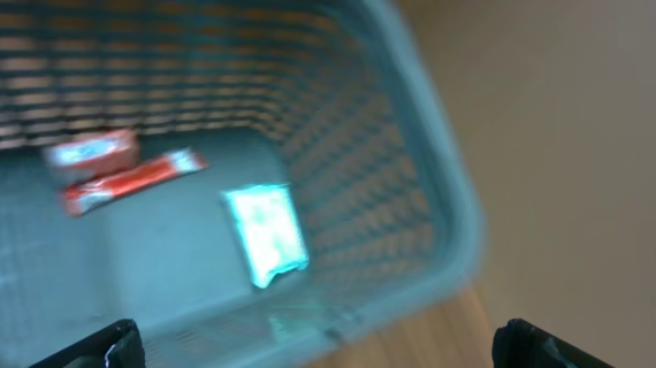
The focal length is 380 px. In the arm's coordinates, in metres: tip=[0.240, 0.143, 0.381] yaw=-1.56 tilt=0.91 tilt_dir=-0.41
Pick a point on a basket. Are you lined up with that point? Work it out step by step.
Basket: pixel (279, 84)
Spot straight below the gripper: (167, 341)
Error right in the image ≈ 0.075 m
Error up in the image ≈ 0.286 m
Image right, in the arm's axes = (cos(yaw), sin(yaw)) = (cos(-1.56), sin(-1.56)) = (0.011, -1.000)
Image up, in the arm's axes = (-sin(yaw), cos(yaw)) = (1.000, 0.011)
Move = error right * image right + error up * image up = 0.075 * (0.011, -1.000) + 0.286 * (1.000, 0.011) = (0.287, -0.072) m
New position = tip + move = (0.240, 0.143) + (0.287, -0.072) = (0.527, 0.071) m
Distance to move = sqrt(0.287^2 + (-0.072)^2) = 0.296 m
Lined up (within 0.02 m)? 0.296 >= 0.02, so no
